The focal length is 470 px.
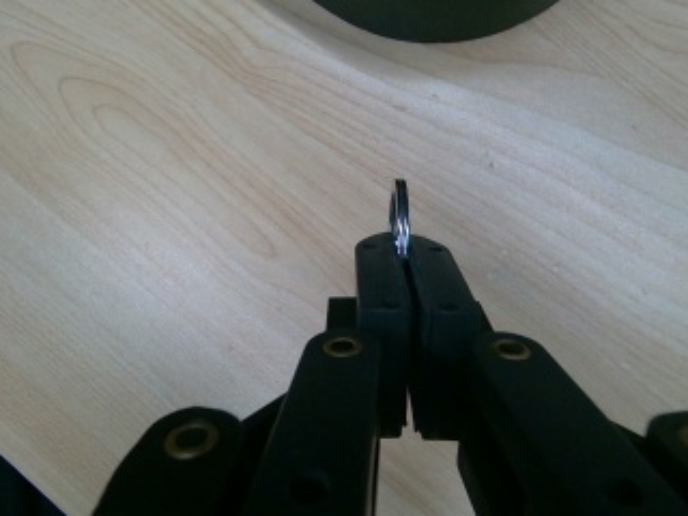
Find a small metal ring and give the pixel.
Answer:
(400, 216)

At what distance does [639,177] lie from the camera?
173 millimetres

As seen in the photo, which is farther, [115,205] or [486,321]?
[115,205]

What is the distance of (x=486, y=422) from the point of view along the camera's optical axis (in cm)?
6.6

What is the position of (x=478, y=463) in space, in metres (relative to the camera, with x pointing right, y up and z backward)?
(0.021, -0.032, -0.071)

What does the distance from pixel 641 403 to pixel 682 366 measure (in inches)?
0.79

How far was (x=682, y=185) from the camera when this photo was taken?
170mm

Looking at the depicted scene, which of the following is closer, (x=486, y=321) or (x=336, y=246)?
(x=486, y=321)

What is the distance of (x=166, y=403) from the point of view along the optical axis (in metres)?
0.190

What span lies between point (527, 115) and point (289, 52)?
100 millimetres

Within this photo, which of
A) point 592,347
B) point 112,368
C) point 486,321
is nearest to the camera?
point 486,321

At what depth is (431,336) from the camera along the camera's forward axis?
77 millimetres

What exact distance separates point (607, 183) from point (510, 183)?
0.036m

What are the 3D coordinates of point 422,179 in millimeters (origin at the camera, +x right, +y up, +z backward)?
(31, 31, -184)

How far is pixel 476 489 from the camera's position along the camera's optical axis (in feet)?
0.233

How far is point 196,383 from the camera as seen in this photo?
0.189 meters

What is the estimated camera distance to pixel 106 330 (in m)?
0.196

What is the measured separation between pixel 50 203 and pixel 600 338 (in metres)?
0.230
